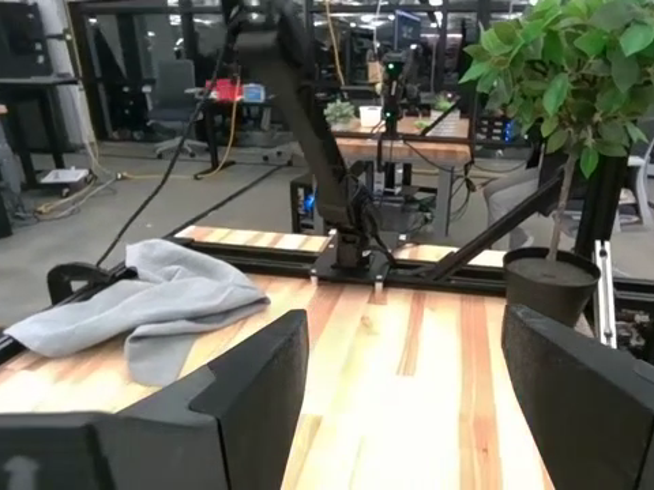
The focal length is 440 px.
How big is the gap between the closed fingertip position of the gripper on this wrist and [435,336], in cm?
50.8

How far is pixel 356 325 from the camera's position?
619 millimetres

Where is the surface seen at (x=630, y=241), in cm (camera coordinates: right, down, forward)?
(218.8, -2.5, 299.8)

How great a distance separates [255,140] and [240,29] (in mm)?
4759

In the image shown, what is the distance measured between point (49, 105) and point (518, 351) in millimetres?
5271

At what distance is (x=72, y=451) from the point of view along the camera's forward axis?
0.04 meters

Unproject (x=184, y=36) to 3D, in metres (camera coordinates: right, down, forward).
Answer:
(-1.558, -2.305, 5.000)

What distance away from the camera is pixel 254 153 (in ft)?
16.90

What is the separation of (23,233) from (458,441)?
385.2 cm

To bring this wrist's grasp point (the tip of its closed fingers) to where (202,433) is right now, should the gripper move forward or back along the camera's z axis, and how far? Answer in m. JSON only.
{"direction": "back", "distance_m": 0.054}

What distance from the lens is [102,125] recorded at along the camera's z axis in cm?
543.0

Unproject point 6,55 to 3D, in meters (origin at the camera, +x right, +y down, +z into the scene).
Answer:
(-2.635, -1.567, 3.851)

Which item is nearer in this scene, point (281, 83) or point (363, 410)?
point (363, 410)

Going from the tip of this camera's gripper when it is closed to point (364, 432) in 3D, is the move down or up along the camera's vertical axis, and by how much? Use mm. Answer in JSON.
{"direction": "down", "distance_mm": 169}

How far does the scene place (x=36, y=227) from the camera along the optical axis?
11.591 feet

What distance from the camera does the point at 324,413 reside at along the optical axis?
46.7 centimetres

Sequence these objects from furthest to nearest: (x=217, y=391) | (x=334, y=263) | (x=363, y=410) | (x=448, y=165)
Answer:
(x=448, y=165), (x=334, y=263), (x=363, y=410), (x=217, y=391)

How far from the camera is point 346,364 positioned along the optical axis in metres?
0.54

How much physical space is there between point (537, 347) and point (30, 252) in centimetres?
364.8

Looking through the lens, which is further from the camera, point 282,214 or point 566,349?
point 282,214

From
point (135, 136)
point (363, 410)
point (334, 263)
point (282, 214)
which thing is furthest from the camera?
point (135, 136)

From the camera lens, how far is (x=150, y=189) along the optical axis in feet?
14.56

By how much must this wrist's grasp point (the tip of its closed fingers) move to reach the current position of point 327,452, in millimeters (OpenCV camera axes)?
(-18, 178, 312)

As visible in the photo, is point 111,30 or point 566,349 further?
point 111,30

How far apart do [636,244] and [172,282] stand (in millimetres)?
3326

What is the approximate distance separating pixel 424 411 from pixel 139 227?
335.1cm

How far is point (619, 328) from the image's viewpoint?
2.122 ft
